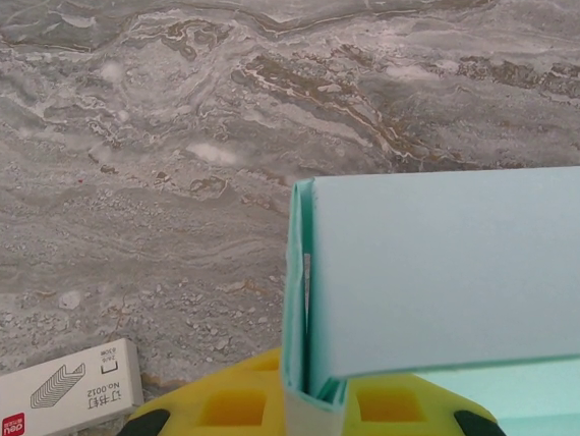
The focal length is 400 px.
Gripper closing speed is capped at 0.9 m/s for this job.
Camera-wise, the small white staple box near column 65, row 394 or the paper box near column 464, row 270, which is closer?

the paper box

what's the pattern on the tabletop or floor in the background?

wavy marble-like veining

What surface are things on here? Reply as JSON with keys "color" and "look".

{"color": "grey-brown", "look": "marbled stone"}

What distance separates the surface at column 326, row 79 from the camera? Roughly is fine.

about 289 mm

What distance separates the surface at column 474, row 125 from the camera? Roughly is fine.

about 266 mm

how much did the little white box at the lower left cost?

Can't tell the price from the photo.

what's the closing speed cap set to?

0.9 m/s

